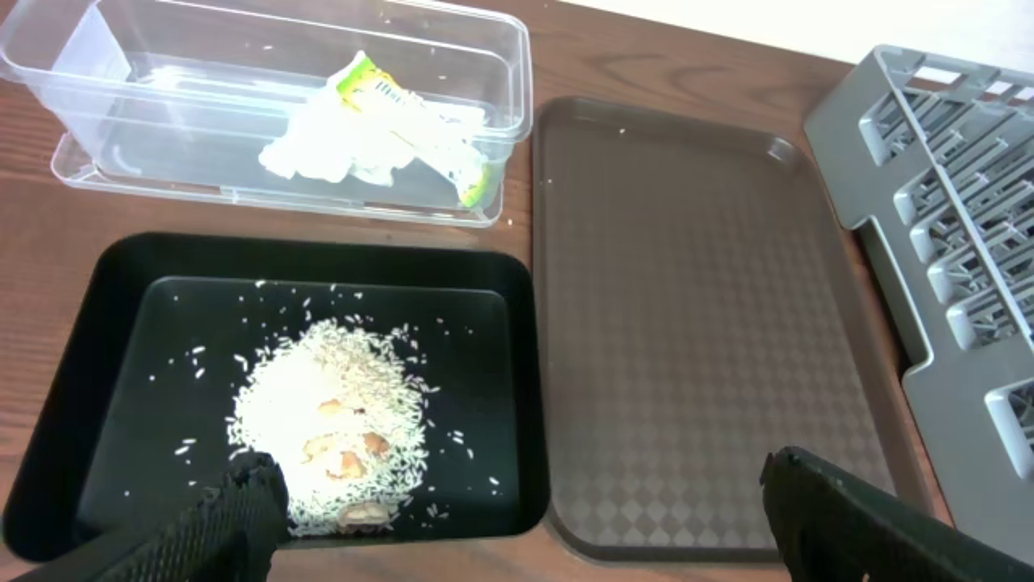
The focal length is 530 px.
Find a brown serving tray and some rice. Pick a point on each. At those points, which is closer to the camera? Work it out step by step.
Brown serving tray: pixel (713, 366), depth ≈ 41.3 cm
Rice: pixel (343, 366), depth ≈ 34.6 cm
Compare the depths: 34.6 < 41.3
Closer: rice
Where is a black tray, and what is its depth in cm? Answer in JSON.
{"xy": [173, 296], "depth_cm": 35.0}
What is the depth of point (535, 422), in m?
0.34
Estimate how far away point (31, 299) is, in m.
0.33
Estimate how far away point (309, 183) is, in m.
0.39
